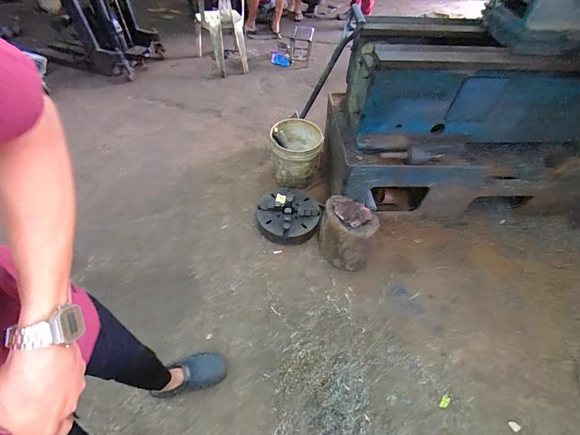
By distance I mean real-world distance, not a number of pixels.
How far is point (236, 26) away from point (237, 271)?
1.948 m

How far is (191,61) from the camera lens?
252.0cm

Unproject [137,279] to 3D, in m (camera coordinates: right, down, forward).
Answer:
(-0.704, 0.286, 1.359)

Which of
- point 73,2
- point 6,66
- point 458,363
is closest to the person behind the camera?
point 6,66

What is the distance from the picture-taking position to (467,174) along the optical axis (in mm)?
1464

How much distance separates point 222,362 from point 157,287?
465 millimetres

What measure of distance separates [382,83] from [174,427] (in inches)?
60.65

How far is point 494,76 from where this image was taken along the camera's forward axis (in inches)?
49.91

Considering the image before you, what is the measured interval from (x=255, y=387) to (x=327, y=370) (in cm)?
27.6

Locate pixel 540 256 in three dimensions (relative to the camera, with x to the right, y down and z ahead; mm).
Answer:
(1366, 212, 1609)

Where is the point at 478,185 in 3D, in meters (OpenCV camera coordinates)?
(0.987, -0.165, 1.543)

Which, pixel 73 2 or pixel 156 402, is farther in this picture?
pixel 73 2

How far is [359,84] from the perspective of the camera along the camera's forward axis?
1.343 m

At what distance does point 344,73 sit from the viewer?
6.785 ft

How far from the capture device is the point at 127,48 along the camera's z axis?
2283 mm

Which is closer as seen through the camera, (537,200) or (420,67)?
(420,67)

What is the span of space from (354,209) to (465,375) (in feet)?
2.665

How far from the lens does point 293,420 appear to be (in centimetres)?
103.9

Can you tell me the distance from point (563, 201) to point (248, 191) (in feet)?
5.759

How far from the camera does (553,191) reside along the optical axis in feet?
5.285

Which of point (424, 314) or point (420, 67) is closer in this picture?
point (420, 67)

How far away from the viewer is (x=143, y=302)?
1.292 meters

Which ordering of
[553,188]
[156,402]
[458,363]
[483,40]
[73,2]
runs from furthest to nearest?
[73,2] > [553,188] > [483,40] > [458,363] > [156,402]
